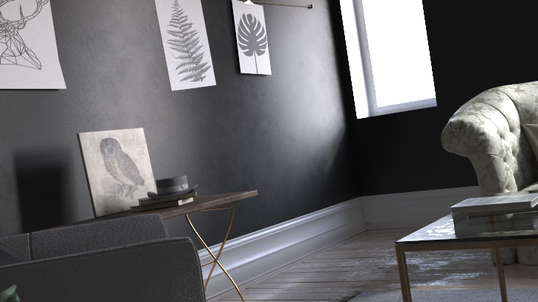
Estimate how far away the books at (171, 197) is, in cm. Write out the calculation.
Edge pixels: (138, 200), (196, 191)
Real size ≈ 30.8 cm
Size in pixels = √((196 - 138)² + (200 - 191)²) = 59 px
Focal length ≈ 660 px
Depth = focal length · real size / size in pixels = 660 · 30.8 / 59 = 344.5 cm
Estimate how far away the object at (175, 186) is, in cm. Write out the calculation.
Edge pixels: (147, 192), (197, 185)
Real size ≈ 26.4 cm
Size in pixels = √((197 - 147)² + (192 - 185)²) = 50 px
Depth = focal length · real size / size in pixels = 660 · 26.4 / 50 = 348.5 cm
